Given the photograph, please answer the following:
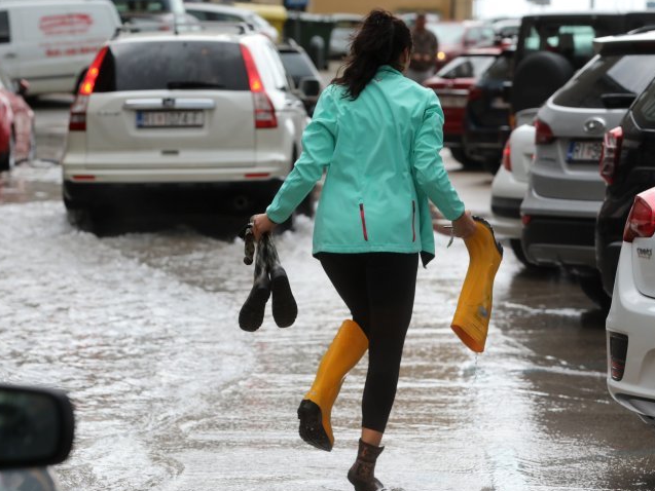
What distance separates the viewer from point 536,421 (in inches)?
290

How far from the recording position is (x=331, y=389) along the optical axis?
6227 mm

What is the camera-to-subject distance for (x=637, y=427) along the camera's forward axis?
7.31m

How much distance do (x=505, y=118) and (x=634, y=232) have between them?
13.3 meters

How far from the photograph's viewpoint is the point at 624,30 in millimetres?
15722

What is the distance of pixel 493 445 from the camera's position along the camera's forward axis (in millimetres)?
6910

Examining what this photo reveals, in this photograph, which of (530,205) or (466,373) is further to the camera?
(530,205)

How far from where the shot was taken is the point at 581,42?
17.1 meters

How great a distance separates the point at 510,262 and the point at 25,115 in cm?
954

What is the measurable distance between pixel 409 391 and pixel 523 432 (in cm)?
98

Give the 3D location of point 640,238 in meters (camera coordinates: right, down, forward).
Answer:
(1.12, -0.02, 6.22)

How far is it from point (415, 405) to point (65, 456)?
5.05 meters

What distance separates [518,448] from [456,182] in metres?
13.2

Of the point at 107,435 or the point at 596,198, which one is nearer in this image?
the point at 107,435

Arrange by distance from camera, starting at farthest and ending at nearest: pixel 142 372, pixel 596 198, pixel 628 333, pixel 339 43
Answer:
pixel 339 43
pixel 596 198
pixel 142 372
pixel 628 333

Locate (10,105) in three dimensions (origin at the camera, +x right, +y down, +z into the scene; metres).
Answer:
(-3.66, -1.62, 19.94)

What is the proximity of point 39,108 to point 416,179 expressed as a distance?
27.4 m

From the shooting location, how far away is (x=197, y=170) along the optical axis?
1362cm

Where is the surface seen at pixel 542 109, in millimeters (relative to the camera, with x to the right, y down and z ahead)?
(1283, -814, 10353)

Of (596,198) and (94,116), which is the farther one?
(94,116)

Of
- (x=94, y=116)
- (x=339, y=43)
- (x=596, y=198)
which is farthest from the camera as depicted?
(x=339, y=43)

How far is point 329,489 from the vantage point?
624 cm

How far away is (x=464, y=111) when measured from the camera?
69.1 ft
